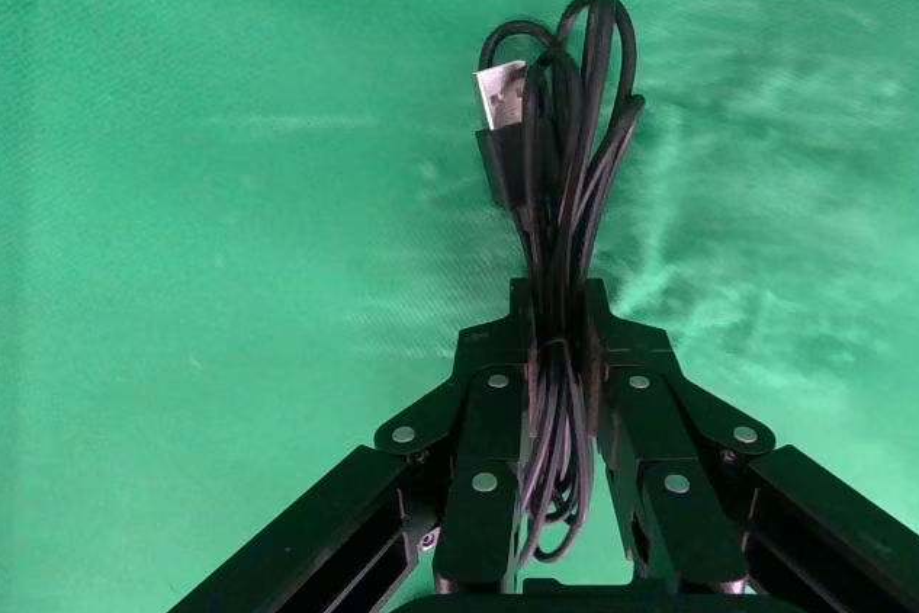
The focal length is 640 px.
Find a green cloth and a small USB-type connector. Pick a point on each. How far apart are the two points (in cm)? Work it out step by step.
Green cloth: at (211, 246), depth: about 16.5 cm
Small USB-type connector: at (501, 80), depth: about 14.9 cm
Gap across the image: about 8.5 cm
Depth gap = 16.5 - 14.9 = 1.6 cm
Distance = sqrt(gap across the image^2 + depth gap^2) = sqrt(8.5^2 + 1.6^2) = 8.6 cm
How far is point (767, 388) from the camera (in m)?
0.18
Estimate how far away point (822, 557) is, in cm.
8.3
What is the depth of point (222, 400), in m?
0.18
